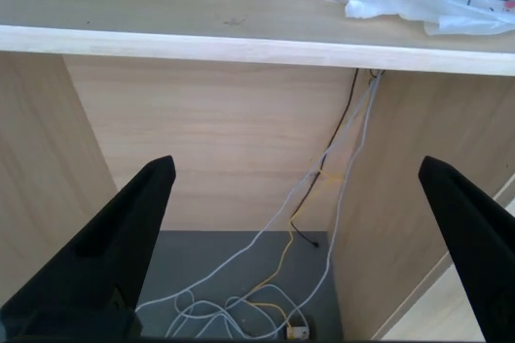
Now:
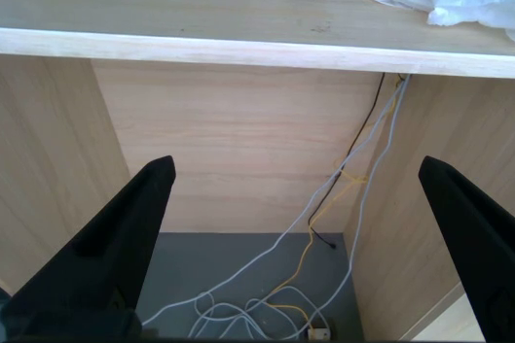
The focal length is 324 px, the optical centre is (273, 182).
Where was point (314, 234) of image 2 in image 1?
[296, 232]
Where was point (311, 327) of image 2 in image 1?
[289, 326]
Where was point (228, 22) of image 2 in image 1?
[144, 16]
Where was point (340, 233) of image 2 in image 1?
[323, 232]
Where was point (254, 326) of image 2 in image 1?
[233, 324]
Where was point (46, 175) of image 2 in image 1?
[10, 170]
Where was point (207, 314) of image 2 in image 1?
[187, 311]
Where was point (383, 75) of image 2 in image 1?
[356, 72]
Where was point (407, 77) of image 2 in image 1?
[378, 74]
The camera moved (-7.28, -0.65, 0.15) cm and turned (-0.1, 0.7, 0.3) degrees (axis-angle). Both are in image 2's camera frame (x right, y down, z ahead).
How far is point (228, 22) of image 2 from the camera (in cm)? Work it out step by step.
In image 1: (144, 16)
Lens distortion: small
With the camera's turn undone = (144, 16) rotated by (0.1, -0.7, -0.3) degrees = (138, 15)
Shift in x = 138 - 228 = -90 px
Pixels from centre = 138 - 273 = -135 px
Depth = (focal length * move right - pixels from centre * move ahead) / shift = (324 * (-7.28) - (-135) * 0.15) / (-90) = (-2358.72 - (-20.25)) / (-90) = -2338.47 / (-90) = 26.0 cm
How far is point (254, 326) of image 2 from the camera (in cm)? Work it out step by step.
In image 1: (233, 324)
Lens distortion: small
With the camera's turn undone = (233, 324) rotated by (0.1, -0.7, -0.3) degrees = (230, 324)
Shift in x = 230 - 254 = -24 px
Pixels from centre = 230 - 273 = -43 px
Depth = (focal length * move right - pixels from centre * move ahead) / shift = (324 * (-7.28) - (-43) * 0.15) / (-24) = (-2358.72 - (-6.45)) / (-24) = -2352.27 / (-24) = 98.0 cm
